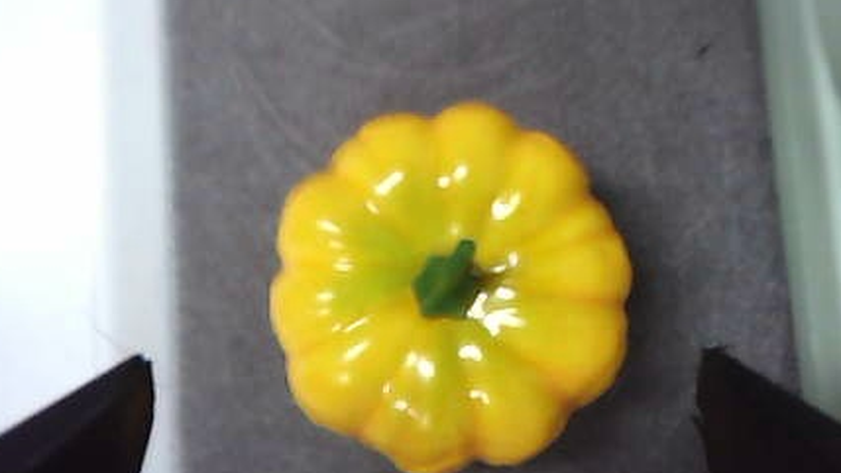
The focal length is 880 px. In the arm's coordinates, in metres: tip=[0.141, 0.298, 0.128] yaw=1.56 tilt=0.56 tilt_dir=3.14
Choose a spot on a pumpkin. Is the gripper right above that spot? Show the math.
Pumpkin: pixel (450, 283)
Where the gripper would land: (429, 370)
Gap right in the picture ≈ 0.004 m
Gap up in the picture ≈ 0.016 m
Picture right, in the arm's axes = (cos(yaw), sin(yaw)) = (cos(1.56), sin(1.56)) = (0.011, 1.000)
Picture up, in the arm's axes = (-sin(yaw), cos(yaw)) = (-1.000, 0.011)
Move = gap right × picture right + gap up × picture up = 0.004 × (0.011, 1.000) + 0.016 × (-1.000, 0.011) = (-0.016, 0.004) m
Target = tip + move = (0.141, 0.298) + (-0.016, 0.004) = (0.125, 0.302) m
Distance to move = √((-0.016)² + 0.004²) = 0.016 m
Lined up (within 0.02 m)? 0.016 < 0.02, so yes
